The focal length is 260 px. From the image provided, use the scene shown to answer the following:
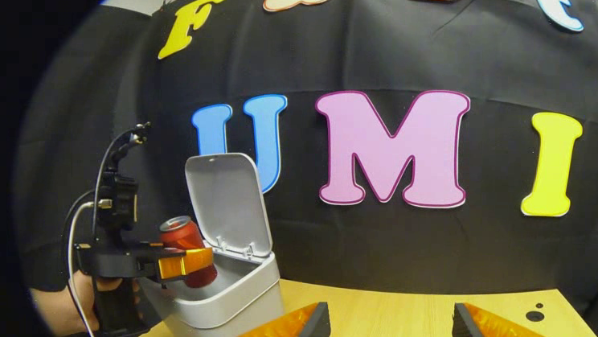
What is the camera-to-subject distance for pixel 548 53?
0.383 m

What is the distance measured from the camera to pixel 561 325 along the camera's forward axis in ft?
0.900

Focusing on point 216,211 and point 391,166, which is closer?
point 216,211

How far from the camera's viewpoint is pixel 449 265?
1.875 ft

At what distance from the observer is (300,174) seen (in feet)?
2.286

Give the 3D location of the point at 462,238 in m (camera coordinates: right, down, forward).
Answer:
(0.424, 0.205, 0.547)

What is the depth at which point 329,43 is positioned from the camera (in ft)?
2.075

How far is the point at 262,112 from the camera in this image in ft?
2.332

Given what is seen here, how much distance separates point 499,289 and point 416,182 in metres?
0.489

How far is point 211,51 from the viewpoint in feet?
2.221

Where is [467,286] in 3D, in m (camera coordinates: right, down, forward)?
(0.482, 0.398, 0.558)

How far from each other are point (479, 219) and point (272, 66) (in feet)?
2.480

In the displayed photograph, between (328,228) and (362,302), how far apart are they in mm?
277

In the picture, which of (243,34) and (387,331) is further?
(243,34)

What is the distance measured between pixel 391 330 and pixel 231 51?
3.235ft

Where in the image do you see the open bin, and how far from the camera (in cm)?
[223,300], 30.3 cm

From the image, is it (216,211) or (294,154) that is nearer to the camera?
(216,211)

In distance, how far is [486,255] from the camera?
1.713ft
